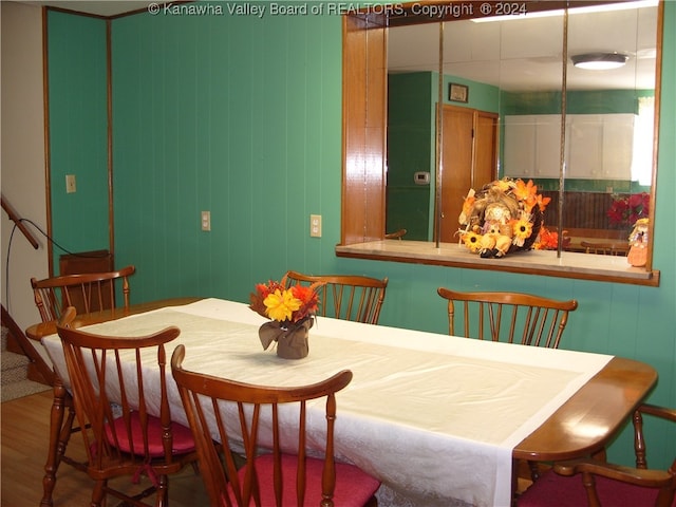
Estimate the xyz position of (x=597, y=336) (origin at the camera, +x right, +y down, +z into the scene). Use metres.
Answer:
(1.05, 0.34, 3.03)

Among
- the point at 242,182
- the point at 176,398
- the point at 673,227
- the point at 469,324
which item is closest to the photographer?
the point at 176,398

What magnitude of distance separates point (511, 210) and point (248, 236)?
1.52 metres

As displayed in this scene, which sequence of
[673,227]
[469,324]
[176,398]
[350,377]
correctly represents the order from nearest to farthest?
[350,377] → [176,398] → [673,227] → [469,324]

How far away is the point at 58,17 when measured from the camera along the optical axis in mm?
4402

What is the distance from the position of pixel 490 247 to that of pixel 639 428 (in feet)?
4.10

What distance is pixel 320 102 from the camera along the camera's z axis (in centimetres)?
373

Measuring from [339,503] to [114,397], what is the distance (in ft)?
3.06

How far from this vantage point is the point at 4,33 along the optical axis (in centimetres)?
452

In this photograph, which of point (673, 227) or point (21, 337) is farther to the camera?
point (21, 337)

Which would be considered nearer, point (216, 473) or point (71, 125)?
point (216, 473)

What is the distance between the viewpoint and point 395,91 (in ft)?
12.3

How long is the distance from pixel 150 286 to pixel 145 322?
1764 millimetres

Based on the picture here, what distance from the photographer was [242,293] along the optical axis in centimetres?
418

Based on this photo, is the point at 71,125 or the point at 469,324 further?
the point at 71,125

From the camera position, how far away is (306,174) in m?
3.83

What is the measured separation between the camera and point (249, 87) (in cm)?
401

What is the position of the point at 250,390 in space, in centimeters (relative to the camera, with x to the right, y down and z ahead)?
(-20, 31, 170)

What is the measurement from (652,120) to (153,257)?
2.95 m

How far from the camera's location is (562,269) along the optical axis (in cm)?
302

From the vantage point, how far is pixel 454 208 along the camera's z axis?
3.55m

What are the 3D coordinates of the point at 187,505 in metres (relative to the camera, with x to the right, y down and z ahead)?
(-0.60, 1.00, 2.97)

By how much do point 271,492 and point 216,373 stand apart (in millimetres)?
434
